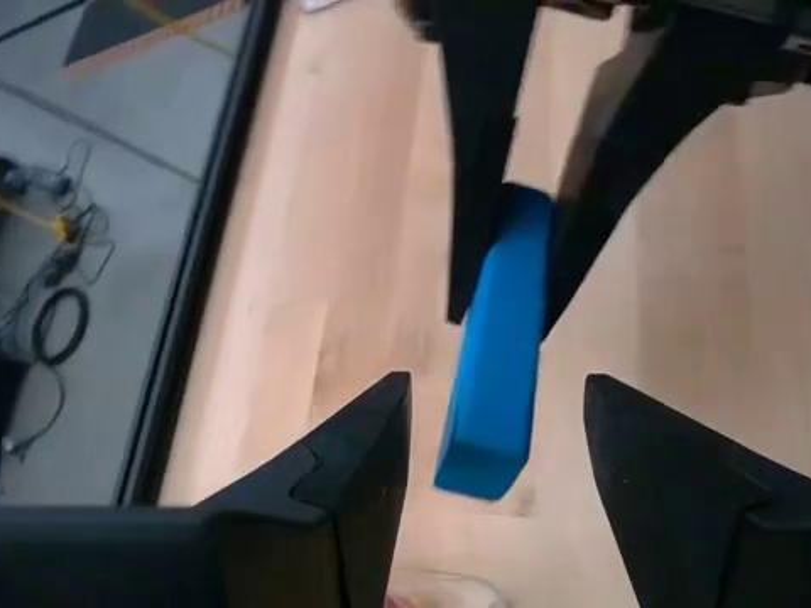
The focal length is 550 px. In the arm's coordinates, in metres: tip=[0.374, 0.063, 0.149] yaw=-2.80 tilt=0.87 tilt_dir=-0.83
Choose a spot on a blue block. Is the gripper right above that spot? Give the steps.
Blue block: at (490, 411)
Spot straight below the gripper: (502, 404)
Gap right in the image ≈ 0.001 m
Gap up in the image ≈ -0.005 m
Image right, in the arm's axes = (cos(yaw), sin(yaw)) = (cos(-2.80), sin(-2.80)) = (-0.942, -0.335)
Image up, in the arm's axes = (-sin(yaw), cos(yaw)) = (0.335, -0.942)
Move = gap right × image right + gap up × image up = 0.001 × (-0.942, -0.335) + (-0.005) × (0.335, -0.942) = (-0.003, 0.004) m
Goal = tip + move = (0.374, 0.063) + (-0.003, 0.004) = (0.371, 0.067) m
Length of the move = √((-0.003)² + 0.004²) = 0.005 m
Lined up (within 0.02 m)? 0.005 < 0.02, so yes
